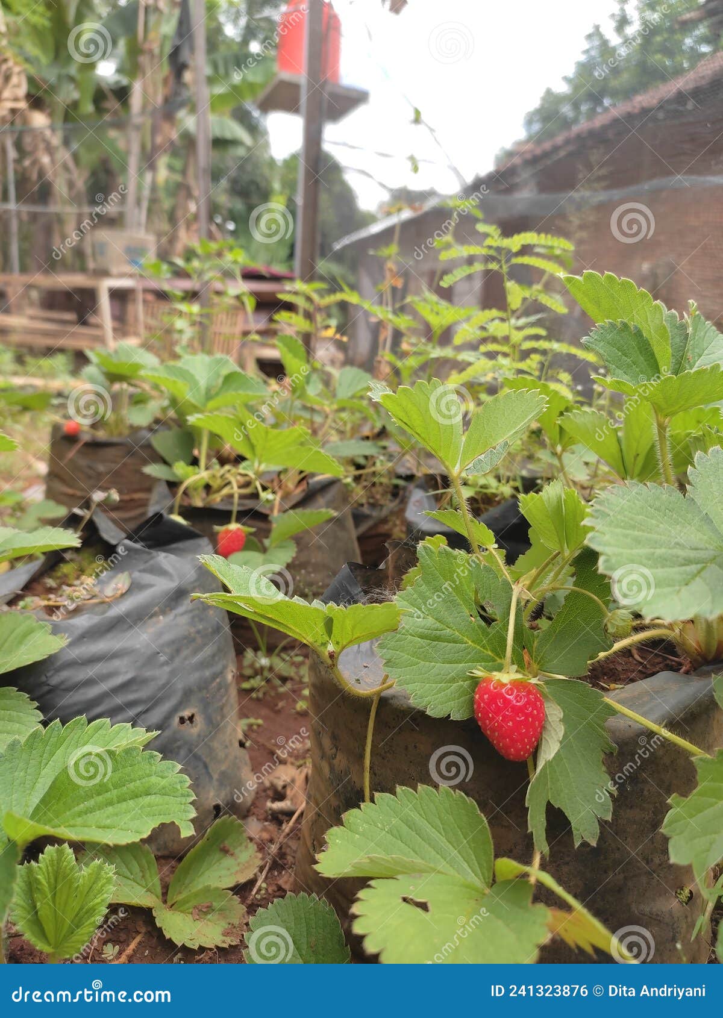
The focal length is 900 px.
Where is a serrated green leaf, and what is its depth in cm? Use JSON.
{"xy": [295, 610], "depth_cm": 31.3}
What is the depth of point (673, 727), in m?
0.324
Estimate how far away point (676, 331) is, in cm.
34.1
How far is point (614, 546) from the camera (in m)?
0.267
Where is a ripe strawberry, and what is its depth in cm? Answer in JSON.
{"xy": [510, 715], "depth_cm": 29.2}
